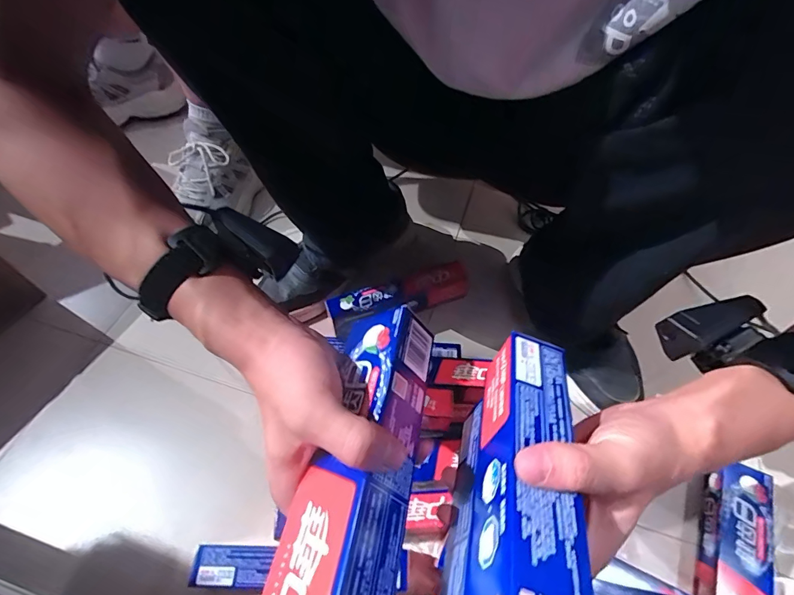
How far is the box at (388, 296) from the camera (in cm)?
59.8
